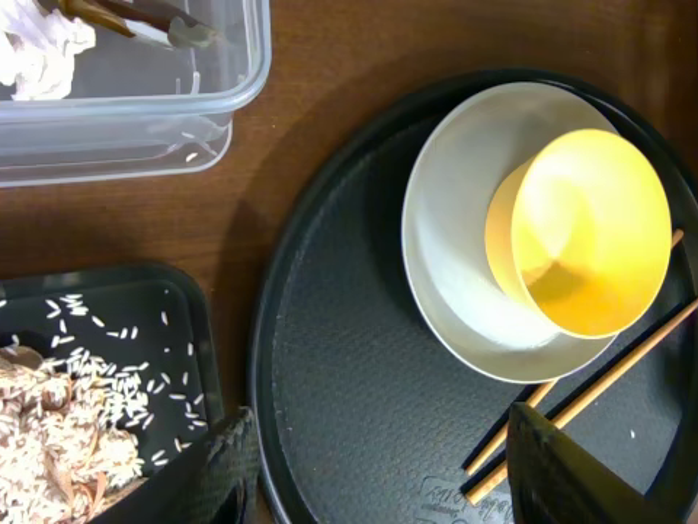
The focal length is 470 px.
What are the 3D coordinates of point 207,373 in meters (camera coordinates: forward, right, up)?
(0.252, -0.073, -0.058)

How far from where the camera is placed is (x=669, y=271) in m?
0.34

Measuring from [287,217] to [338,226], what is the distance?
29 millimetres

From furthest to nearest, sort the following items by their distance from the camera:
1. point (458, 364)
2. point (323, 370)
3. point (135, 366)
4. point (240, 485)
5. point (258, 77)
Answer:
point (458, 364) → point (323, 370) → point (135, 366) → point (258, 77) → point (240, 485)

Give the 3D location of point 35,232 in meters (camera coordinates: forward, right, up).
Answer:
(0.236, -0.149, 0.014)

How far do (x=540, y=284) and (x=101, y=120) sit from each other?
26.0cm

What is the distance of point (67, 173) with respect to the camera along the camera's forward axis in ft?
0.78

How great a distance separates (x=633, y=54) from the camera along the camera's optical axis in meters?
0.34

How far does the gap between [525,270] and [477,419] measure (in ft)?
0.34

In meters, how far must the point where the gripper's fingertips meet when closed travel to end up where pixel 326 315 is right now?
0.18

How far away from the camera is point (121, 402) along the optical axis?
0.24 meters

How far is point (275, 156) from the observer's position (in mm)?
268

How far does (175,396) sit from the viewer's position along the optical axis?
25.1 centimetres

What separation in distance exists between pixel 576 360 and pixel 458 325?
3.38 inches

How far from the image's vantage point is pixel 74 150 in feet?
0.76

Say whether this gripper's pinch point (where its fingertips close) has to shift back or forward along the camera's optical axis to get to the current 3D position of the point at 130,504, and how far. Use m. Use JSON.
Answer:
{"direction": "back", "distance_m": 0.034}

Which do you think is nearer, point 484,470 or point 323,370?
point 323,370

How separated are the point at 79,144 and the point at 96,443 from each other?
0.467ft

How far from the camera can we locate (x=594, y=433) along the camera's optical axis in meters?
0.33

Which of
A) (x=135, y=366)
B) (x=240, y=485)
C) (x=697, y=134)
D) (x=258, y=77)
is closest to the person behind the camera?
(x=240, y=485)

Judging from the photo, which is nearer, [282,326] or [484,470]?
[282,326]

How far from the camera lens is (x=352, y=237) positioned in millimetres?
276

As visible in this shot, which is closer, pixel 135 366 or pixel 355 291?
pixel 135 366

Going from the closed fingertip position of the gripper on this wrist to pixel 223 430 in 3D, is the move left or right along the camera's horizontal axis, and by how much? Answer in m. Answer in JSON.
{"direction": "left", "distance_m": 0.028}

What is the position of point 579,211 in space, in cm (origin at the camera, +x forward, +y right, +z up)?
(31.1, 15.8, 3.4)

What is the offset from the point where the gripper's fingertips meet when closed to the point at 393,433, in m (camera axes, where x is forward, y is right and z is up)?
(0.189, 0.021, -0.069)

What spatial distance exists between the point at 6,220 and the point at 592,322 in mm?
317
